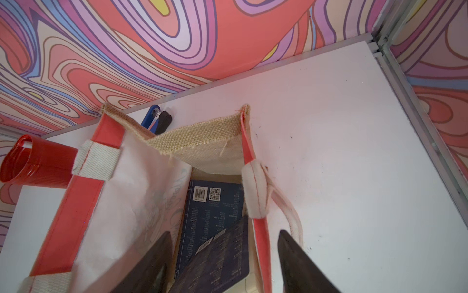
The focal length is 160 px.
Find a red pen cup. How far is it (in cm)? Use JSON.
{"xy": [38, 162], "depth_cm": 37.3}
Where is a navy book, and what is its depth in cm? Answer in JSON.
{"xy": [215, 199], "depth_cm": 35.6}
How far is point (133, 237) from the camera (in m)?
0.242
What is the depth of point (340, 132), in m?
0.333
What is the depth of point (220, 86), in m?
0.463
